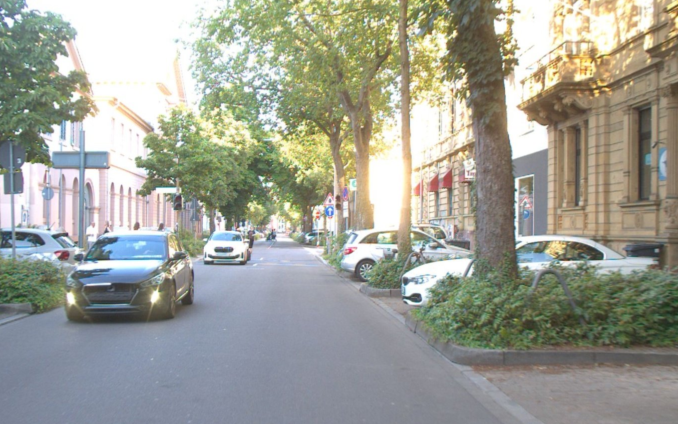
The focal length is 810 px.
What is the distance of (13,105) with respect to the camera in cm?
1562

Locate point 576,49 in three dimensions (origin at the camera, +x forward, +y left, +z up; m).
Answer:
(24.77, -7.12, 4.65)

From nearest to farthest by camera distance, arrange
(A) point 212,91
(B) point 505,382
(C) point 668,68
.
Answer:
(B) point 505,382 → (C) point 668,68 → (A) point 212,91

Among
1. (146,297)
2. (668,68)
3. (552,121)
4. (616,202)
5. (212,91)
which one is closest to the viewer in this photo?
(146,297)

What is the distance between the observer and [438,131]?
4612 centimetres

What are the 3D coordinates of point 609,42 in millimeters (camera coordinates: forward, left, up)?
(21928, -7175, 4294)

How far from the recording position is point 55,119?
1649 centimetres

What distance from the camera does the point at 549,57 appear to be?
85.0 ft

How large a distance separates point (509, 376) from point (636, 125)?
13867mm

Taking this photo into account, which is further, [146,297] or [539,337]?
[146,297]

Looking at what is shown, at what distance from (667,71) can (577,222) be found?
6655 mm

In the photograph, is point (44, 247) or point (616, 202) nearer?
point (44, 247)

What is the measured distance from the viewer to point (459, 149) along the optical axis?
39.2m

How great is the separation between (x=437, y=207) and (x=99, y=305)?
34.4m

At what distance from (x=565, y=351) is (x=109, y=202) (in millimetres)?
45990

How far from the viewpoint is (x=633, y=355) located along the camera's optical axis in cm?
870

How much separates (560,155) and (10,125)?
16742 mm

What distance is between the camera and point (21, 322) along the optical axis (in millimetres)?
13322

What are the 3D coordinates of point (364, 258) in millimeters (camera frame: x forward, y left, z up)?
(24561, -764, -1340)

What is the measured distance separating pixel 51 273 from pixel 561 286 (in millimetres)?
10618

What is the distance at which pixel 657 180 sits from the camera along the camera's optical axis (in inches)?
751

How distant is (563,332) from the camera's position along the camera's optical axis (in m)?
9.72
